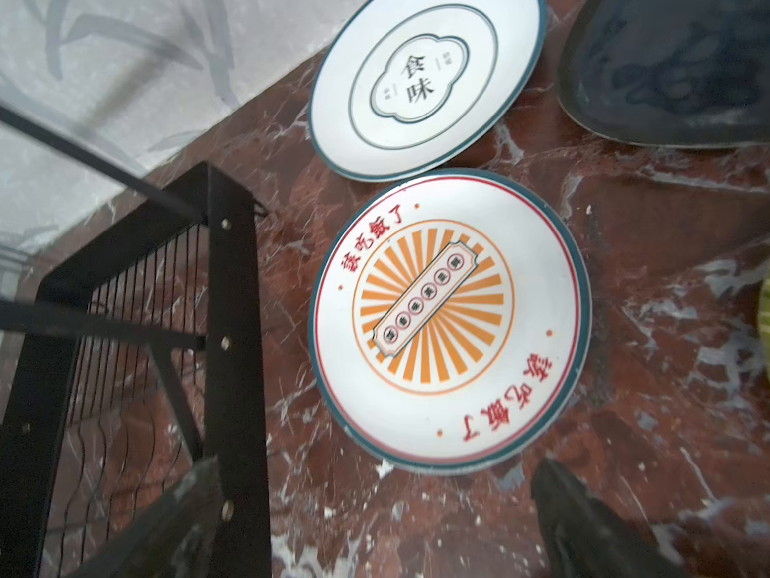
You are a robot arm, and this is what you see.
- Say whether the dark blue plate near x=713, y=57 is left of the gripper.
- no
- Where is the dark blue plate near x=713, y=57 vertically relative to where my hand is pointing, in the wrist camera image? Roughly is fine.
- up 4 inches
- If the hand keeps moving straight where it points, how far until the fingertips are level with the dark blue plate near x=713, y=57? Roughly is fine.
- about 6 inches
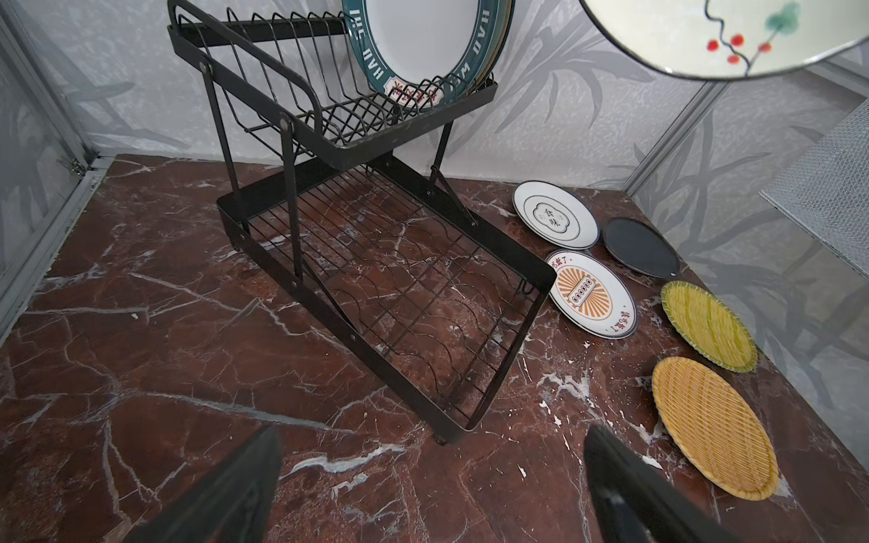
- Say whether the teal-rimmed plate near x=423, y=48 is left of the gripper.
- yes
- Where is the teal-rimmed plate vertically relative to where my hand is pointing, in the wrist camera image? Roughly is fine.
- up 6 inches
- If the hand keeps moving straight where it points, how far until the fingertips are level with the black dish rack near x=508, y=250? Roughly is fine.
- about 16 inches
